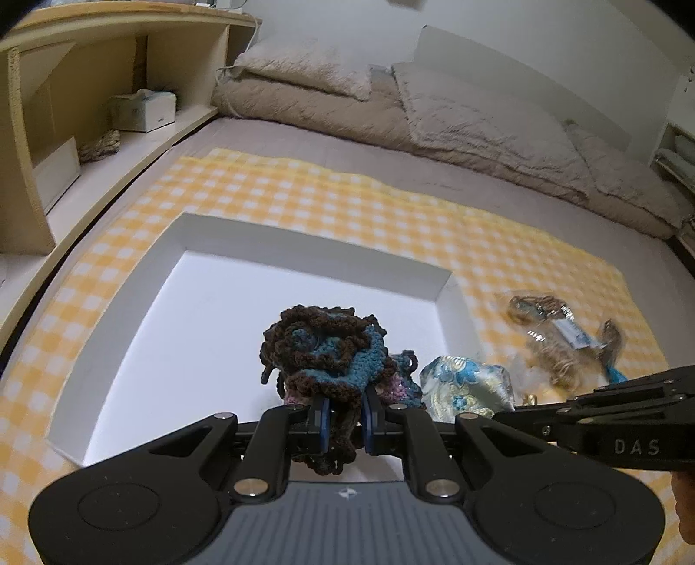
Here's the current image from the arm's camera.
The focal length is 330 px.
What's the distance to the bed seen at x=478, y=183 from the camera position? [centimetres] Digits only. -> 72.9
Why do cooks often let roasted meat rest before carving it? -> Resting helps the meat hold on to its juices when it is cut.
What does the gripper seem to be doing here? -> Handling a crocheted item over a white tray
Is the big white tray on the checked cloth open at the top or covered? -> It is open at the top, with no lid on it.
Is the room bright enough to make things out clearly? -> Yes, it's evenly lit and clear
